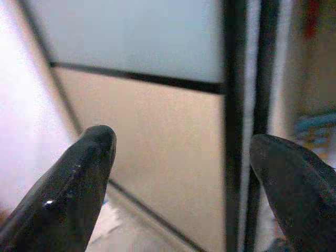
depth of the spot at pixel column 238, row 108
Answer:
34.4 centimetres.
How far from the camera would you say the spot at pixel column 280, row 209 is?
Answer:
7.8 centimetres.
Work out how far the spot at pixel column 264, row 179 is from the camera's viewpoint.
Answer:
9.0 centimetres.
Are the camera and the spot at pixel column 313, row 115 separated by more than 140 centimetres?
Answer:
No.
